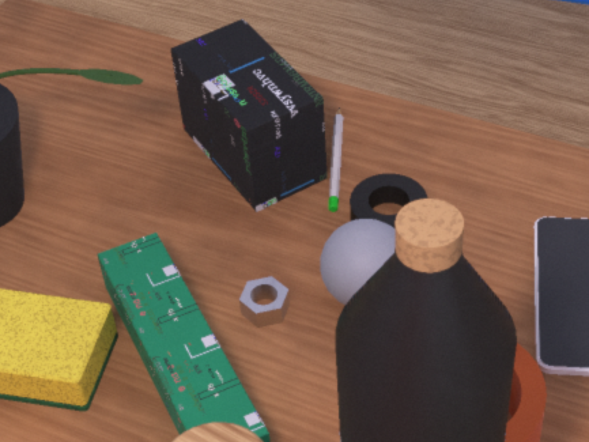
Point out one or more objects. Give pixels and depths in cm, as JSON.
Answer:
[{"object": "ball", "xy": [355, 256], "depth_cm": 86.9}, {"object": "bottle", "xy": [422, 426], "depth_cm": 57.6}, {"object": "pencil", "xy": [335, 162], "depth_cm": 101.6}, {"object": "nut", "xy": [261, 293], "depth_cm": 92.1}]

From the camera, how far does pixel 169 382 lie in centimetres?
82.8

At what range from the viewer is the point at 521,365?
2.658 ft

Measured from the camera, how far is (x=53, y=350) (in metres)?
0.86

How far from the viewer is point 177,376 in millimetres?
831

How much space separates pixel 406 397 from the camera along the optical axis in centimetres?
56.6

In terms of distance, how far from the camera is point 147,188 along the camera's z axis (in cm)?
101.8

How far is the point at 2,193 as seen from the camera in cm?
97.0

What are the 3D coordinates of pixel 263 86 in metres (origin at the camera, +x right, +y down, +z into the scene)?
(-0.024, -0.104, 0.964)

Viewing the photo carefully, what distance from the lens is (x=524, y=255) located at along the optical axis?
94.3 cm

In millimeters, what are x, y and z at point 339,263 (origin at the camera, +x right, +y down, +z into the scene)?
(32, 30, 874)
